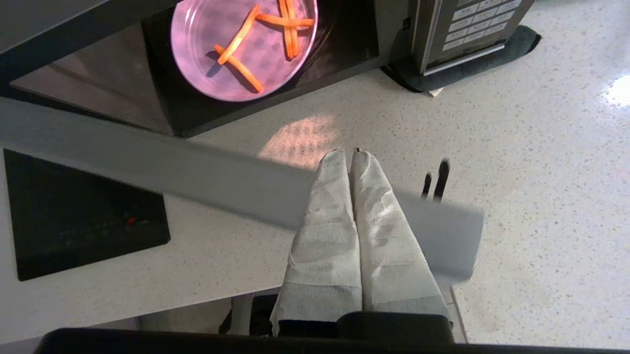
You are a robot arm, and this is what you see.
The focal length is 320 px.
Of the point at (571,157) and the point at (21,339), the camera is closer to the point at (571,157).
The camera depth at the point at (427,111) is 42.6 cm.
The point at (211,51) has a depth from the camera of 42.2 cm.
Between the point at (627,147) and the point at (90,182), the one that lies farther from the camera is the point at (90,182).
